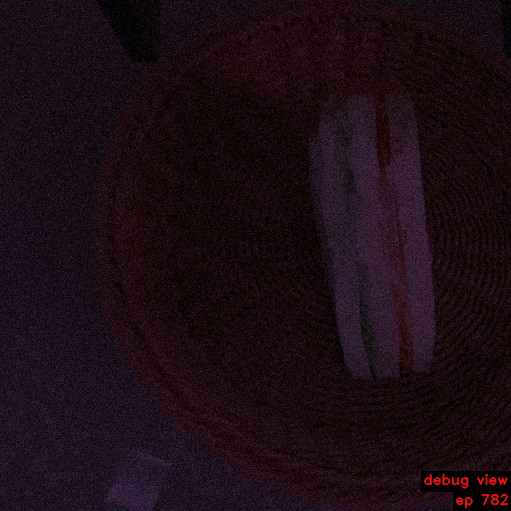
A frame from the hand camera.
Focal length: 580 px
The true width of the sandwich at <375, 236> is 0.054 m.
